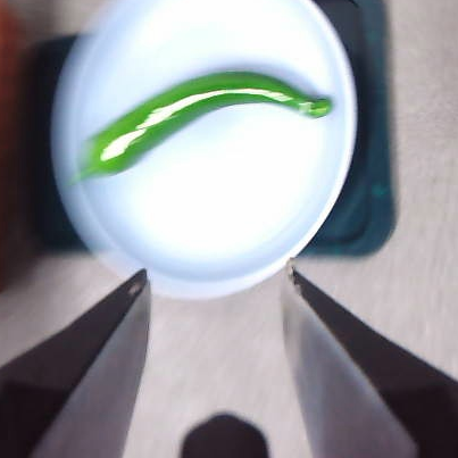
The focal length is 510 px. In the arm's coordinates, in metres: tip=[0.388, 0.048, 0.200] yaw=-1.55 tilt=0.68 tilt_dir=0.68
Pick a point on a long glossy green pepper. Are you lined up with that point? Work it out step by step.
Long glossy green pepper: at (118, 146)
Going straight down, the gripper lands at: (363, 283)
Error right in the image ≈ -0.140 m
Error up in the image ≈ 0.081 m
Image right, in the arm's axes = (cos(yaw), sin(yaw)) = (cos(-1.55), sin(-1.55)) = (0.021, -1.000)
Image up, in the arm's axes = (-sin(yaw), cos(yaw)) = (1.000, 0.021)
Move = error right × image right + error up × image up = -0.140 × (0.021, -1.000) + 0.081 × (1.000, 0.021) = (0.078, 0.142) m
Goal = tip + move = (0.388, 0.048) + (0.078, 0.142) = (0.466, 0.190) m
Distance to move = √(0.078² + 0.142²) = 0.162 m
Lined up (within 0.02 m)? 0.162 ≥ 0.02, so no
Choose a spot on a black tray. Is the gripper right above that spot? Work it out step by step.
Black tray: at (358, 225)
Going straight down, the gripper lands at: (363, 283)
Error right in the image ≈ -0.001 m
Error up in the image ≈ 0.032 m
Image right, in the arm's axes = (cos(yaw), sin(yaw)) = (cos(-1.55), sin(-1.55)) = (0.021, -1.000)
Image up, in the arm's axes = (-sin(yaw), cos(yaw)) = (1.000, 0.021)
Move = error right × image right + error up × image up = -0.001 × (0.021, -1.000) + 0.032 × (1.000, 0.021) = (0.032, 0.002) m
Goal = tip + move = (0.388, 0.048) + (0.032, 0.002) = (0.420, 0.050) m
Distance to move = √(0.032² + 0.002²) = 0.032 m
Lined up (within 0.02 m)? 0.032 ≥ 0.02, so no
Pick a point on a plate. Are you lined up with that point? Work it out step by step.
Plate: at (234, 193)
Going straight down, the gripper lands at: (363, 283)
Error right in the image ≈ -0.075 m
Error up in the image ≈ 0.053 m
Image right, in the arm's axes = (cos(yaw), sin(yaw)) = (cos(-1.55), sin(-1.55)) = (0.021, -1.000)
Image up, in the arm's axes = (-sin(yaw), cos(yaw)) = (1.000, 0.021)
Move = error right × image right + error up × image up = -0.075 × (0.021, -1.000) + 0.053 × (1.000, 0.021) = (0.051, 0.076) m
Goal = tip + move = (0.388, 0.048) + (0.051, 0.076) = (0.439, 0.124) m
Distance to move = √(0.051² + 0.076²) = 0.092 m
Lined up (within 0.02 m)? 0.092 ≥ 0.02, so no
